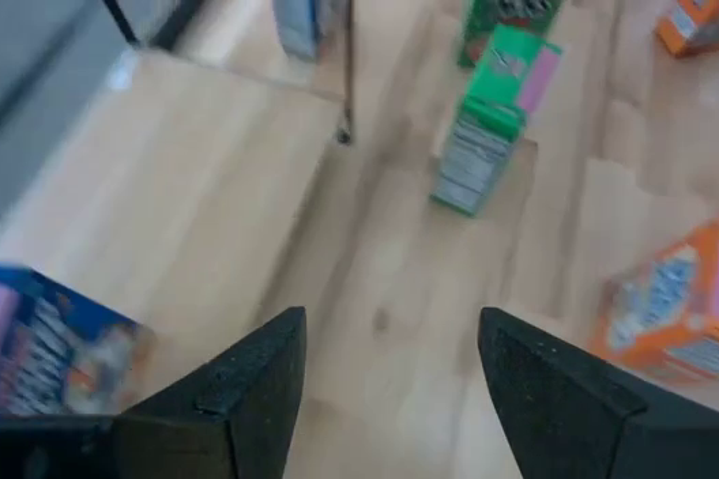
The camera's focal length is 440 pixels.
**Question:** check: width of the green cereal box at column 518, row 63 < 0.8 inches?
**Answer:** Nope.

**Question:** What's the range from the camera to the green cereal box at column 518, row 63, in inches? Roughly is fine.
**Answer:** 10

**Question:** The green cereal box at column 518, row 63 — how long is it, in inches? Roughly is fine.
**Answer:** 5

